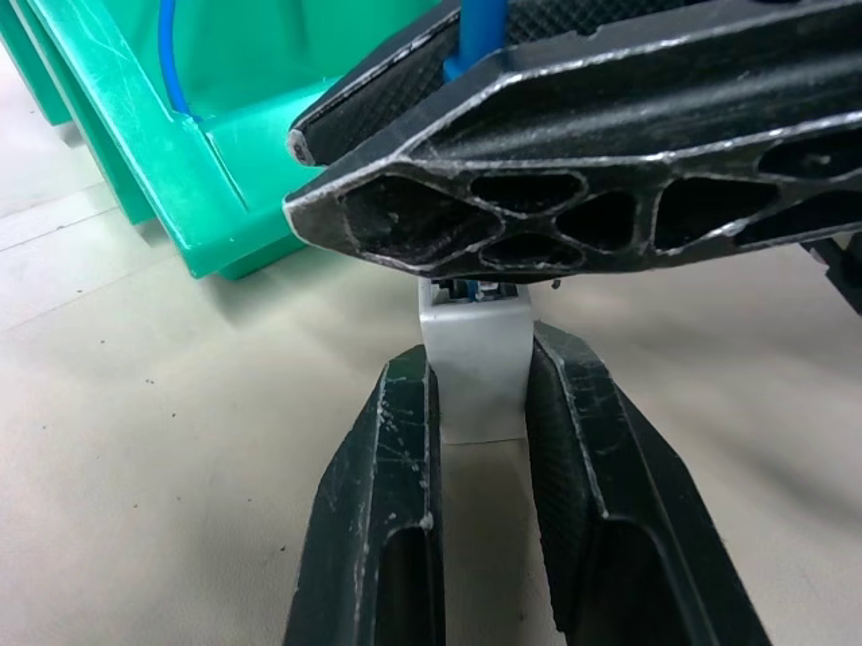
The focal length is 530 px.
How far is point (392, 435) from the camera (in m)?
0.07
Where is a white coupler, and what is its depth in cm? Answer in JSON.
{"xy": [470, 357], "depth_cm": 8.8}
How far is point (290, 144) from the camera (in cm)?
9.0
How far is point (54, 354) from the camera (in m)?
0.12
